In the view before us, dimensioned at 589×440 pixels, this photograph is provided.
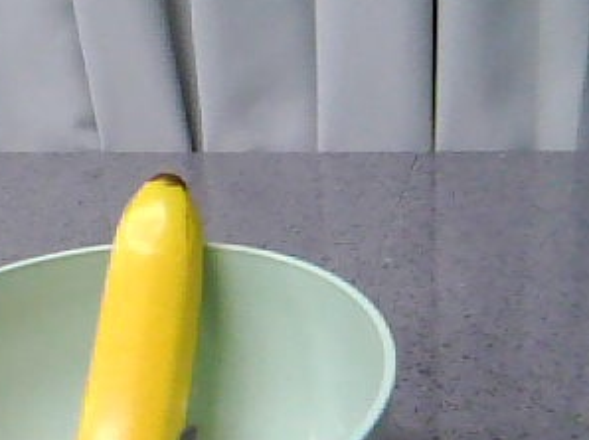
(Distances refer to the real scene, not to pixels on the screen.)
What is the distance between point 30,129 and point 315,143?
0.834 ft

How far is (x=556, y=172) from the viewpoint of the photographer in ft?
2.374

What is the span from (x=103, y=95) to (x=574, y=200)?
38.2 cm

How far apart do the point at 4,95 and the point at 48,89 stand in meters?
0.043

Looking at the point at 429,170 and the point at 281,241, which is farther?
the point at 429,170

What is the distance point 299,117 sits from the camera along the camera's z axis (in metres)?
0.807

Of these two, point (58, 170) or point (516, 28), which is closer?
point (516, 28)

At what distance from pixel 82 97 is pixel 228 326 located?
0.475 metres

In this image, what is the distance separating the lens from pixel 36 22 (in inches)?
31.75

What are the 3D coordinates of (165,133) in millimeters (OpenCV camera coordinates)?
(-110, -74, 827)

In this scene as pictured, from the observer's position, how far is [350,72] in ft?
2.541

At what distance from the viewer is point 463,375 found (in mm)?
485

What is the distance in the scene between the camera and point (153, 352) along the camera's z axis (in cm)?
35.9

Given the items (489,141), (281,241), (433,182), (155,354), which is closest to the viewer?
(155,354)

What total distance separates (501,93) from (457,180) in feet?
0.270

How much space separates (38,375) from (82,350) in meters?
0.022

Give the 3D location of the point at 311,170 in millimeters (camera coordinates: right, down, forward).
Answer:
(12, -38, 769)

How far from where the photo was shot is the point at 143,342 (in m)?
0.359

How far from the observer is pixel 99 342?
0.366m

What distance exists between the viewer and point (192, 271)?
378mm

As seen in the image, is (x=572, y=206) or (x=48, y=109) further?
(x=48, y=109)

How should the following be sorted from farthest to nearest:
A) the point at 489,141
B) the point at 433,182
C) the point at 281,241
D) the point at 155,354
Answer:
the point at 489,141 → the point at 433,182 → the point at 281,241 → the point at 155,354

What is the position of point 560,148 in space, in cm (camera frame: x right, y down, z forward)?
(19.4, -5.2, 76.8)
